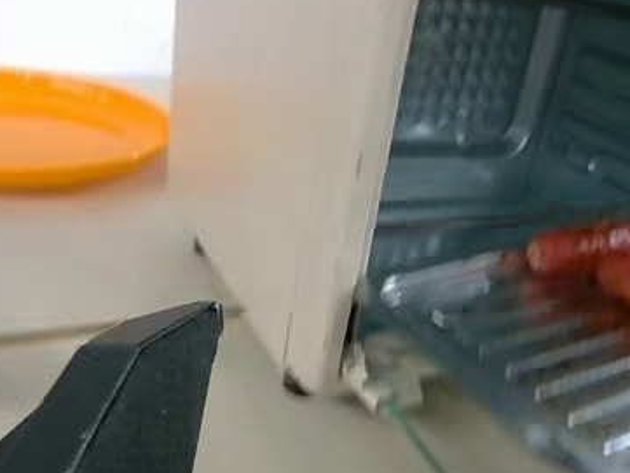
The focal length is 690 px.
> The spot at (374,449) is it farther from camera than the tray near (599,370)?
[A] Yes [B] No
[A] Yes
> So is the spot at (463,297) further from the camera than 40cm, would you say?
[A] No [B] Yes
[A] No
